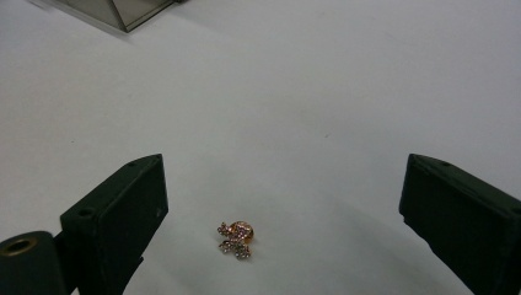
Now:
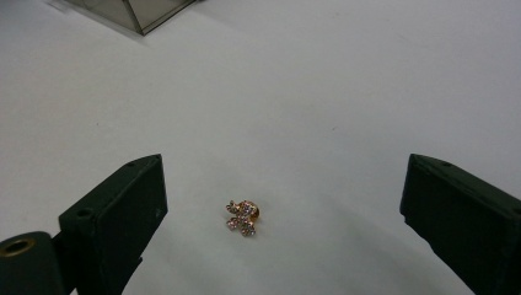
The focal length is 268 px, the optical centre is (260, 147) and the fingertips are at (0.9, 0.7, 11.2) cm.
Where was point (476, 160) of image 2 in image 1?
[474, 160]
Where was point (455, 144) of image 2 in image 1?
[452, 144]
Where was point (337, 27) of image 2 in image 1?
[323, 27]
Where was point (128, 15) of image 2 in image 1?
[111, 11]
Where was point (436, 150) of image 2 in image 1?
[435, 149]
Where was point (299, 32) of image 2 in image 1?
[284, 32]
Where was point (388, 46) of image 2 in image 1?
[378, 45]
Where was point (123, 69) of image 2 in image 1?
[107, 71]
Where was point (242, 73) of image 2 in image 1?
[229, 75]
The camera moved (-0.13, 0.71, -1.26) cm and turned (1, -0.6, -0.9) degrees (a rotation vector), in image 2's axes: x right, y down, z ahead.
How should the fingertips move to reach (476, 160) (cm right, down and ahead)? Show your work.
Same point in image 1: (474, 160)
Lens distortion: small
With the camera's turn undone = (474, 160) rotated by (-1, 0.6, 0.9) degrees = (479, 168)
Parallax in y = 168 - 160 = 8 px, too small to triangulate
Depth ≈ 14.1 cm
Right of the camera = (x - centre x) × depth / focal length = (476 - 260) × 14.1 / 268 = 11.4 cm
Down from the camera = (y - centre y) × depth / focal length = (160 - 147) × 14.1 / 268 = 0.7 cm
Offset = (right, down, depth) - fingertips = (11.4, 0.7, 14.1) - (0.9, 0.7, 11.2) = (10.5, 0.0, 2.9) cm
Is that point where the fingertips would close? no
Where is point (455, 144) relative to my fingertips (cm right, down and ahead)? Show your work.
Same point in image 1: (452, 144)
Lens distortion: small
With the camera's turn undone = (452, 144) rotated by (-1, 0.6, 0.9) degrees = (456, 152)
Parallax in y = 152 - 144 = 8 px, too small to triangulate
Depth ≈ 14.7 cm
Right of the camera = (x - centre x) × depth / focal length = (455 - 260) × 14.7 / 268 = 10.7 cm
Down from the camera = (y - centre y) × depth / focal length = (144 - 147) × 14.7 / 268 = -0.2 cm
Offset = (right, down, depth) - fingertips = (10.7, -0.2, 14.7) - (0.9, 0.7, 11.2) = (9.8, -0.9, 3.5) cm
Is that point where the fingertips would close? no
